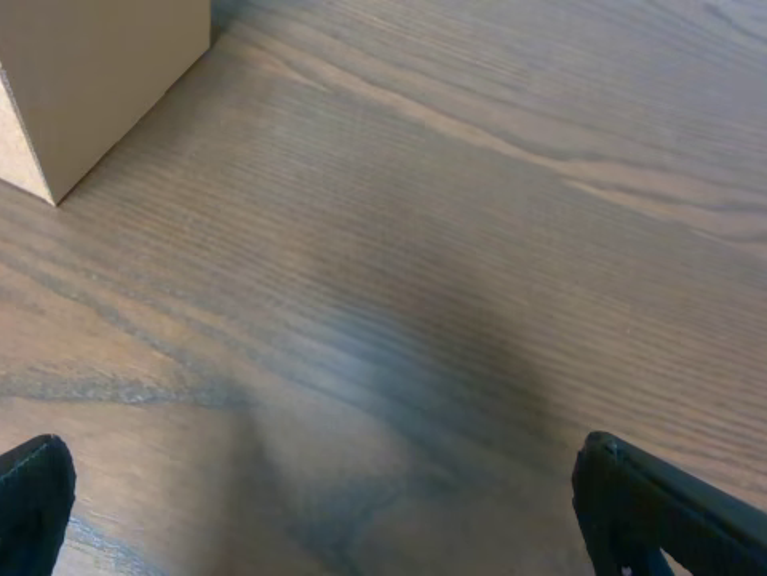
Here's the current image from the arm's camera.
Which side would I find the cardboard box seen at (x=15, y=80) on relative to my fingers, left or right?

left

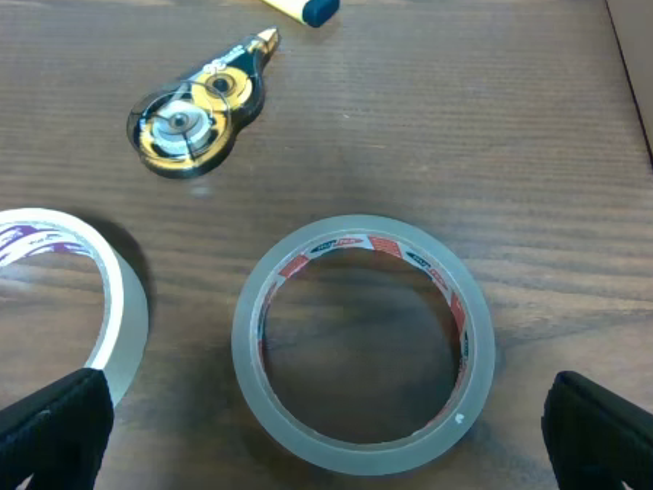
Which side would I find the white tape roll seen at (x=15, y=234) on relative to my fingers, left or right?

left

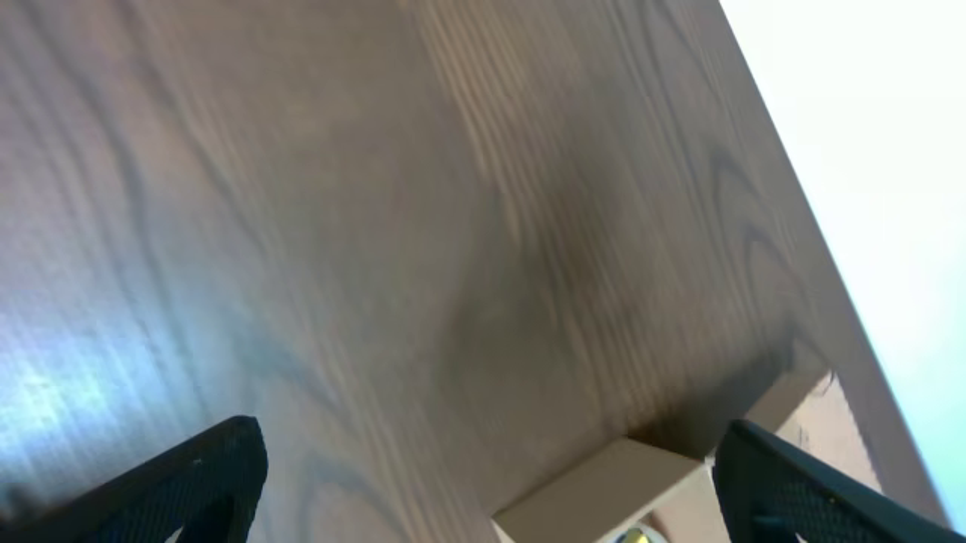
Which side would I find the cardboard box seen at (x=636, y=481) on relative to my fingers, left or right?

right

